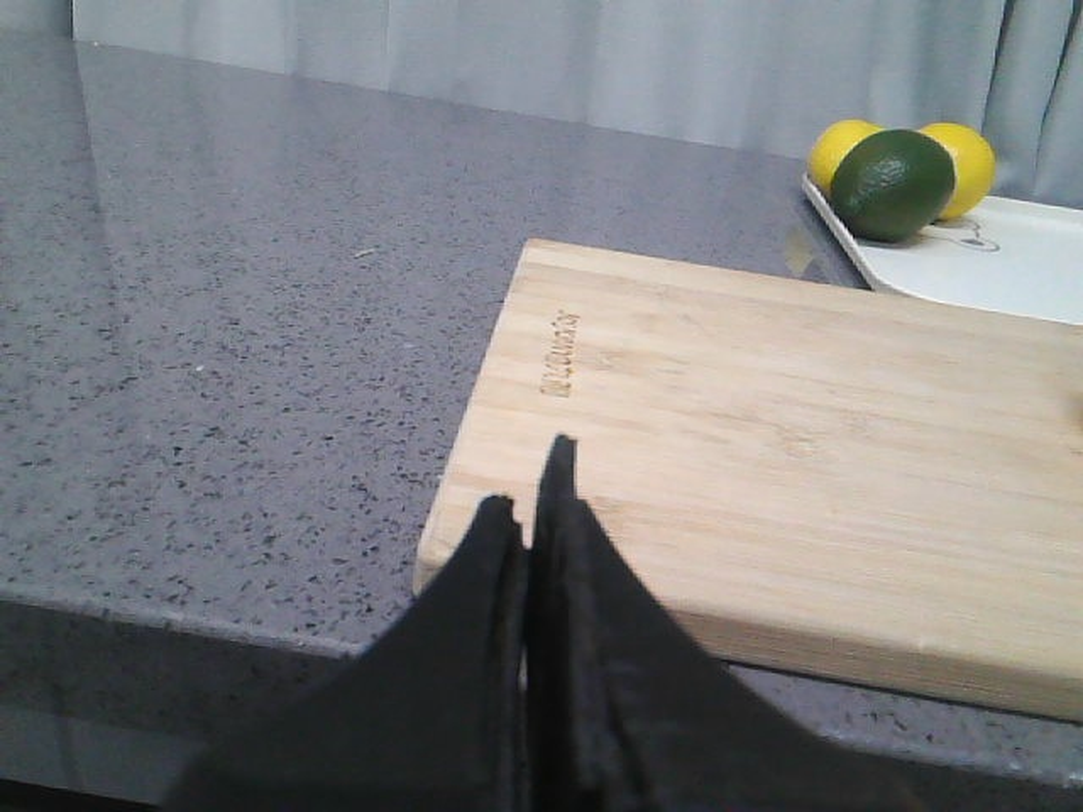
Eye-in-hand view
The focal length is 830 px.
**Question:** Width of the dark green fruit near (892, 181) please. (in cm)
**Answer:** Roughly 7.2 centimeters.

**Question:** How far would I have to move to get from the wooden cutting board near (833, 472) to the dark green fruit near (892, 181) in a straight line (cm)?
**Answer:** Roughly 31.1 centimeters.

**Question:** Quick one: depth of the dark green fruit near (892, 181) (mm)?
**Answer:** Roughly 502 millimeters.

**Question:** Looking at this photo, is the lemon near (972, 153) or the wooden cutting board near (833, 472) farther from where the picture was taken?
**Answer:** The lemon.

